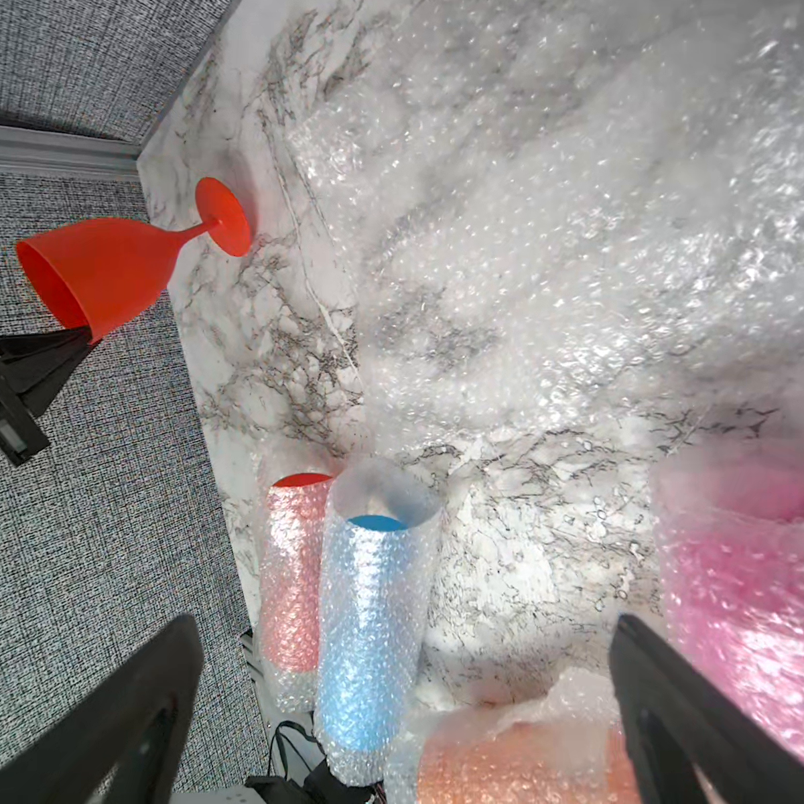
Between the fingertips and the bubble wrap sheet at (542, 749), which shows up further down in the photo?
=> the bubble wrap sheet at (542, 749)
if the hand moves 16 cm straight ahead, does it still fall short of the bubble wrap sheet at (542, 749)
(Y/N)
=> N
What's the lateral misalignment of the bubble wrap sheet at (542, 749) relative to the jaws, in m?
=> right by 0.079 m
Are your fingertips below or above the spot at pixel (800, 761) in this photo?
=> above
